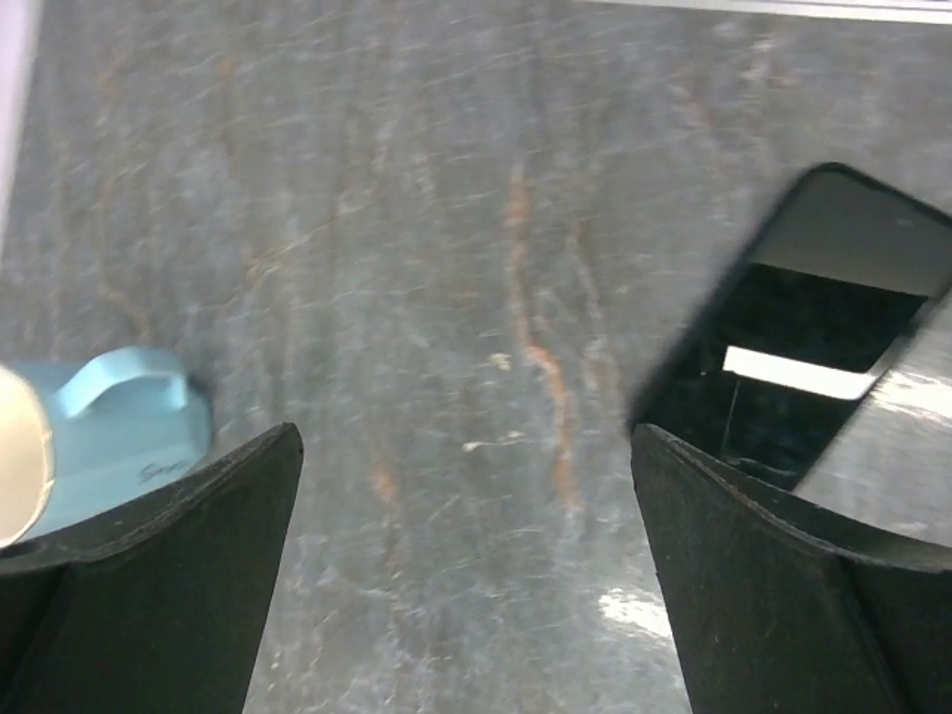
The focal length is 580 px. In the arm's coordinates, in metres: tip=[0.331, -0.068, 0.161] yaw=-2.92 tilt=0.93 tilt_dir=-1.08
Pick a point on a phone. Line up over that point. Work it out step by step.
Phone: pixel (821, 304)
Where the gripper would land: (571, 404)
Offset right in the image ≈ 0.111 m
Offset up in the image ≈ 0.045 m
Image right, in the arm's axes = (cos(yaw), sin(yaw)) = (cos(-2.92), sin(-2.92)) = (-0.976, -0.220)
Image up, in the arm's axes = (-sin(yaw), cos(yaw)) = (0.220, -0.976)
Move = offset right × image right + offset up × image up = 0.111 × (-0.976, -0.220) + 0.045 × (0.220, -0.976) = (-0.098, -0.068) m
Goal = tip + move = (0.331, -0.068) + (-0.098, -0.068) = (0.233, -0.136) m
Distance to move = √((-0.098)² + (-0.068)²) = 0.119 m
Lined up before the move (within 0.02 m)? 0.119 ≥ 0.02, so no
